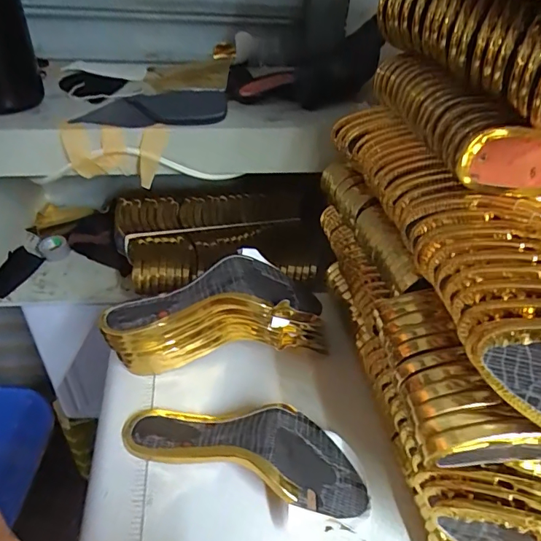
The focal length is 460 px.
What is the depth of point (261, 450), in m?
0.42
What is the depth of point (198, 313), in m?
0.49
